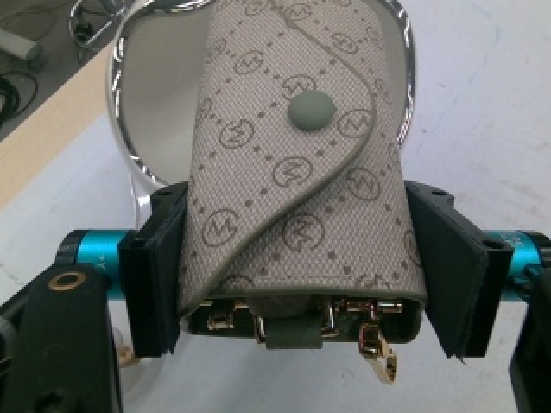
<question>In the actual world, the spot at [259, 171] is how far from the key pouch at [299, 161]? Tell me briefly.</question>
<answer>I get 0.3 inches.</answer>
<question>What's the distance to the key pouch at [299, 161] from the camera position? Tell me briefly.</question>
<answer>2.9 inches from the camera.</answer>
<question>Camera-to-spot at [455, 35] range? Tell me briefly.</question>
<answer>The spot at [455, 35] sits about 10.7 inches away.</answer>
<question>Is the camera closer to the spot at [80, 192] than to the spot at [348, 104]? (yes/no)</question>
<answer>no</answer>
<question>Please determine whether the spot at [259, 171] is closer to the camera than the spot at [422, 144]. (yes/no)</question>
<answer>yes</answer>
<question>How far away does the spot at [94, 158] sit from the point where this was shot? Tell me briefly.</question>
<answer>Depth: 9.8 inches.</answer>
